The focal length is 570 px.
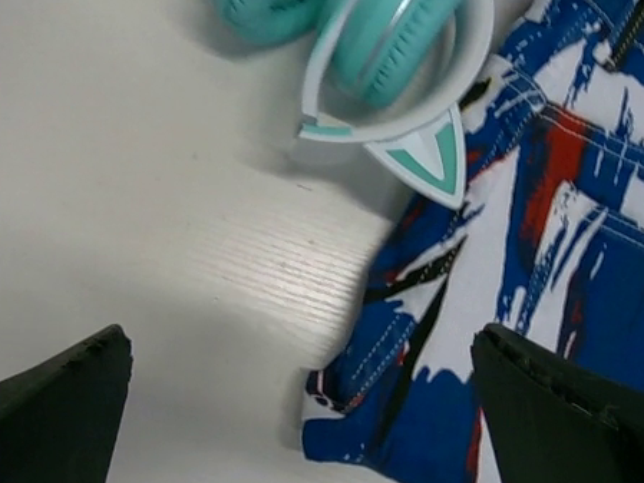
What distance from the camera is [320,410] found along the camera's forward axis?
0.265 m

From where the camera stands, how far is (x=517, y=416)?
0.119 m

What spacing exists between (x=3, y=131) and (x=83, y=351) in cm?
22.2

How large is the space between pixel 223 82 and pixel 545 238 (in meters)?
0.189

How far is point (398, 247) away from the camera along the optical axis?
28.8 centimetres

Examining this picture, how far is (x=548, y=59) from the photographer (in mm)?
283

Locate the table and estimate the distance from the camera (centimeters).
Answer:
[56,158], 29.2 centimeters

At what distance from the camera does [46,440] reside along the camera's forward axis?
9.9 cm

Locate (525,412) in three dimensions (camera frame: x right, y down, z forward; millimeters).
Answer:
(41, 34, 114)

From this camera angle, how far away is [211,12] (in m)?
0.312

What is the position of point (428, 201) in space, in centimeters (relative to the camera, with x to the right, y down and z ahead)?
(5.3, -2.0, 28.5)

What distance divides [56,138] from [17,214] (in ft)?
0.146

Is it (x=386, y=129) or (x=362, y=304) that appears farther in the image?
(x=362, y=304)

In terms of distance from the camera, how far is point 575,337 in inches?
11.31

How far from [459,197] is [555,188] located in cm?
6.2

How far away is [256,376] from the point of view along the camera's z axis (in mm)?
291
